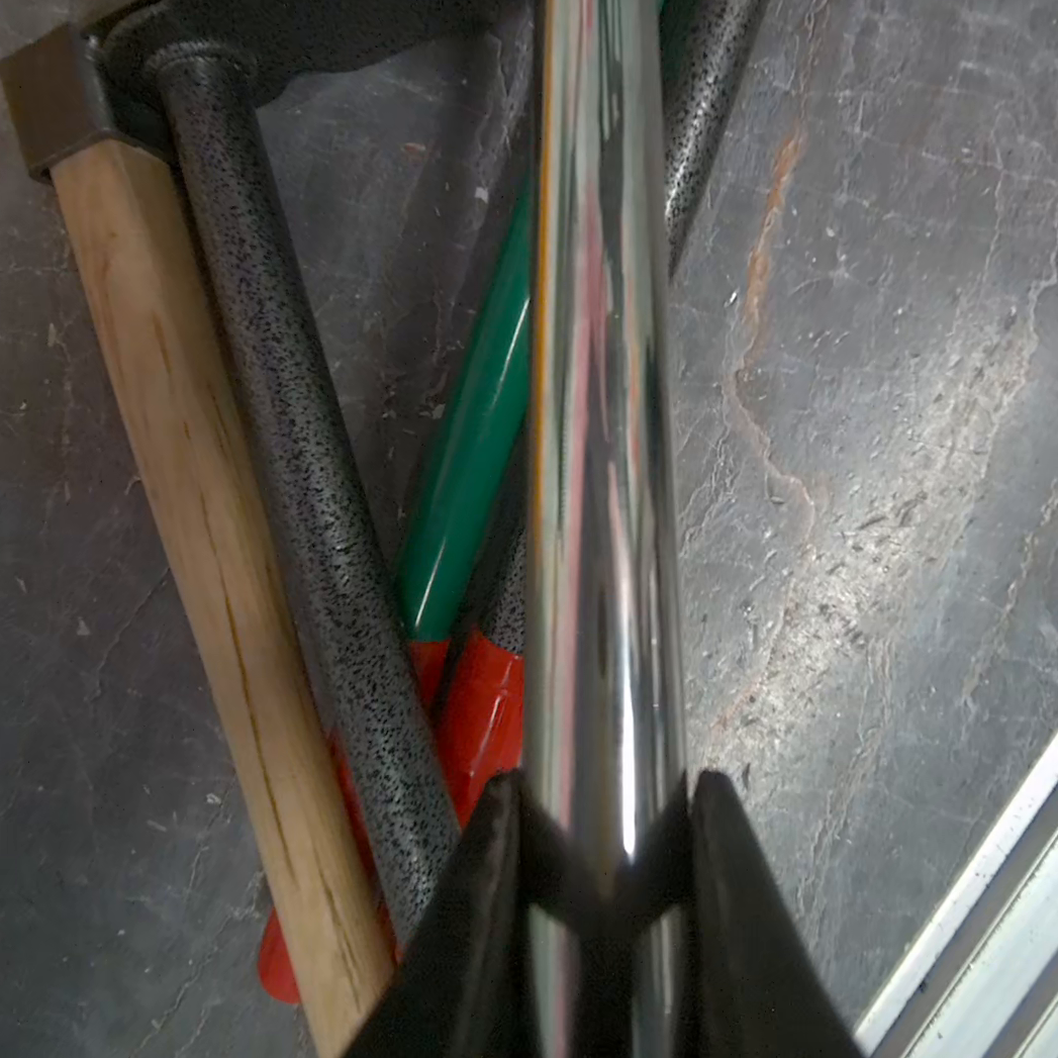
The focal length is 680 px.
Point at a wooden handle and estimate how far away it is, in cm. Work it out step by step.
Position in the image: (117, 188)
Edge pixels: (185, 610), (278, 583)
Span in pixels = √((278 - 185)² + (610 - 583)²) = 97 px
Real span ≈ 2.5 cm
Depth = focal length · real span / span in pixels = 680 · 2.5 / 97 = 17.5 cm
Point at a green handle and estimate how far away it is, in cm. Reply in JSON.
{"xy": [481, 423], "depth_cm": 19.1}
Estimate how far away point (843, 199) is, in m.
0.206
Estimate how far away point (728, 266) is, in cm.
20.8
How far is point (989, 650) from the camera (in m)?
0.211
